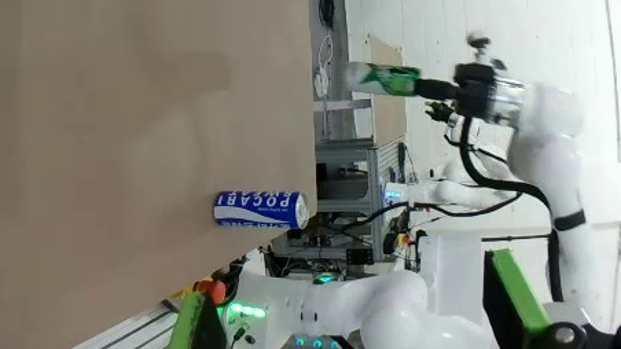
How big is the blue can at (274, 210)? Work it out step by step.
Physical span ≈ 13.5 cm
Edges: (215, 210), (307, 210)
Span in pixels = 307 − 215 = 92 px
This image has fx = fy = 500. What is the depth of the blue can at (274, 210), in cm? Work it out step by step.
Distance from the camera = focal length × physical span / span in pixels = 500 × 13.5 / 92 = 73.4 cm
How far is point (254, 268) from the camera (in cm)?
107.9
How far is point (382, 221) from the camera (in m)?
2.690
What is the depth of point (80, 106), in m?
0.464
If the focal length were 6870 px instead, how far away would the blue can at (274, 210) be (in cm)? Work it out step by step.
Distance from the camera = focal length × physical span / span in pixels = 6870 × 13.5 / 92 = 1008.1 cm
